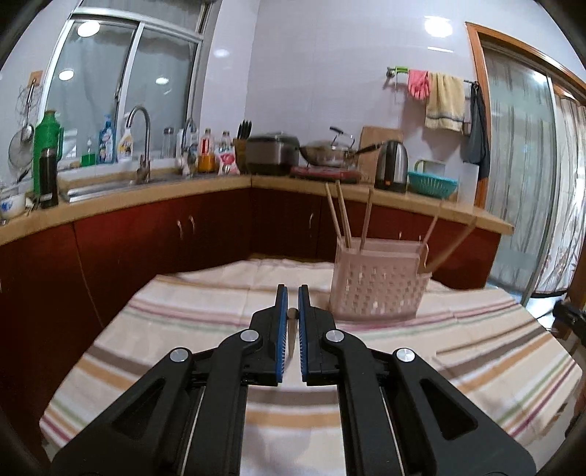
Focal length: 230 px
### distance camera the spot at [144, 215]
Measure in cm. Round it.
Approximately 58cm.

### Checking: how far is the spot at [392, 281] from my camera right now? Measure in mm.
Approximately 351mm.

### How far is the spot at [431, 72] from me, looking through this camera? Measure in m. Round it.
Approximately 0.84m.

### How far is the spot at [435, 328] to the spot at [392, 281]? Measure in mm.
Approximately 155mm.

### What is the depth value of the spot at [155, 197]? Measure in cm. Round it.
Approximately 60cm.

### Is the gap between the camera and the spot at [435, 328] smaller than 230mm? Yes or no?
No.

